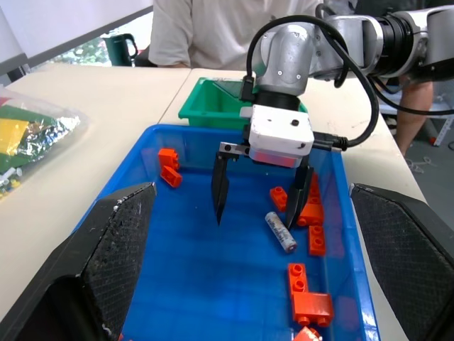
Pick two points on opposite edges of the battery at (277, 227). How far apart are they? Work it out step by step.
Real span ~ 4.7 cm
Endpoints: (268, 213), (293, 250)
Apparent span = sqrt((293 - 268)**2 + (250 - 213)**2) = 45 px
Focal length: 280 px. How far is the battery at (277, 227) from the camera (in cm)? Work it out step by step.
Depth = focal length * real span / apparent span = 280 * 4.7 / 45 = 29.2 cm
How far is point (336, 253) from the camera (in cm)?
24.0
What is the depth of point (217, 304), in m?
0.24
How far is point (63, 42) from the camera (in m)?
0.92
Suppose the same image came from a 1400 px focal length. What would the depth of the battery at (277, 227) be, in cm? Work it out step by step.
Depth = focal length * real span / apparent span = 1400 * 4.7 / 45 = 146.2 cm
